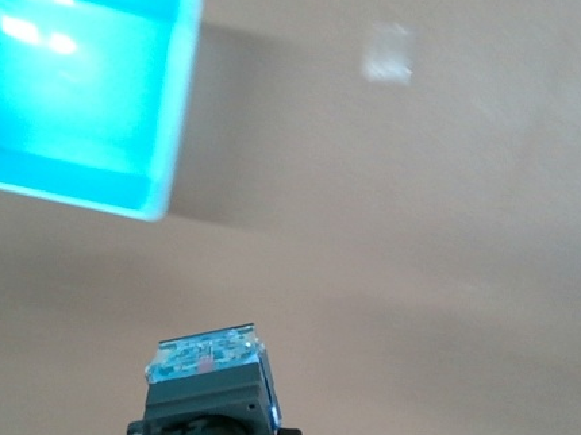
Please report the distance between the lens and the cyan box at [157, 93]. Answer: Looks like 303 millimetres.
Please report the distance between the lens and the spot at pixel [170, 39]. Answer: Looks like 298 millimetres.
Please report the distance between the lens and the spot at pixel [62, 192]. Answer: Looks like 249 millimetres.
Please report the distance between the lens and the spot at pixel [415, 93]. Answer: Looks like 314 millimetres.
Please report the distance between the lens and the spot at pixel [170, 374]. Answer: Looks like 151 millimetres.
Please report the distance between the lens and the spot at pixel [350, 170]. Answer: Looks like 319 millimetres.
